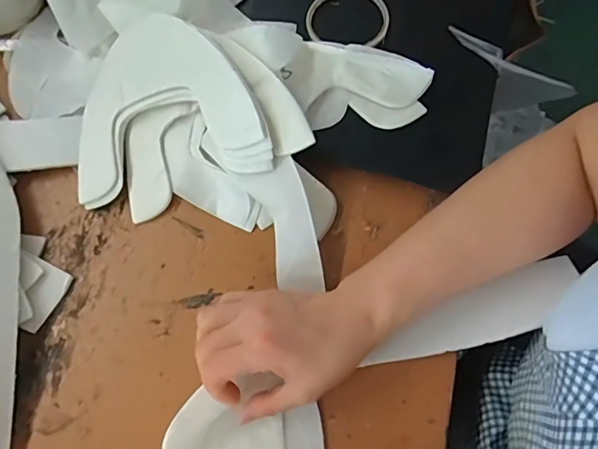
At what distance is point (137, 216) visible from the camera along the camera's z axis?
457 millimetres

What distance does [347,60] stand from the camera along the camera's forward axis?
17.69 inches

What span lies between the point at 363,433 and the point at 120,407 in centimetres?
19.7

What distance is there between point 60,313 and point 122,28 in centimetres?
28.8

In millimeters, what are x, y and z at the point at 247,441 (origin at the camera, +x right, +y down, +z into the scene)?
(-39, 166, 375)

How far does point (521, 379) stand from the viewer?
374 mm

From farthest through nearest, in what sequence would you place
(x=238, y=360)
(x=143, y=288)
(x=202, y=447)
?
(x=143, y=288) > (x=202, y=447) > (x=238, y=360)

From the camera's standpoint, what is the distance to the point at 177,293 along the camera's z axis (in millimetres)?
429

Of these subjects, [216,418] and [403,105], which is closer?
[216,418]

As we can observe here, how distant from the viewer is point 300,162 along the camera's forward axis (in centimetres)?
43.5

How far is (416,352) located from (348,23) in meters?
0.340

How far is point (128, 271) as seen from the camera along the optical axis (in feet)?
1.447

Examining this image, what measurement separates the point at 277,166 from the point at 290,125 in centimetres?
3.8

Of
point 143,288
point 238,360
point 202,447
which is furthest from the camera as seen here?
point 143,288

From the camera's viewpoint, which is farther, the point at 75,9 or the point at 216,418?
the point at 75,9

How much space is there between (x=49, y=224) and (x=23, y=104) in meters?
0.142

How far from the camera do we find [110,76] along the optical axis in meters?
0.488

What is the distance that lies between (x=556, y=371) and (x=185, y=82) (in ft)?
1.240

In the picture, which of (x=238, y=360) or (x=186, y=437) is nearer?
(x=238, y=360)

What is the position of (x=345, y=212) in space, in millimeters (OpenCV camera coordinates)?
(43, -11, 443)

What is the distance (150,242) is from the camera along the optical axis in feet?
1.474

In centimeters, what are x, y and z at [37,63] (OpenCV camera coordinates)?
(-27.8, -17.1, 52.1)

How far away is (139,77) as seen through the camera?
1.543 feet
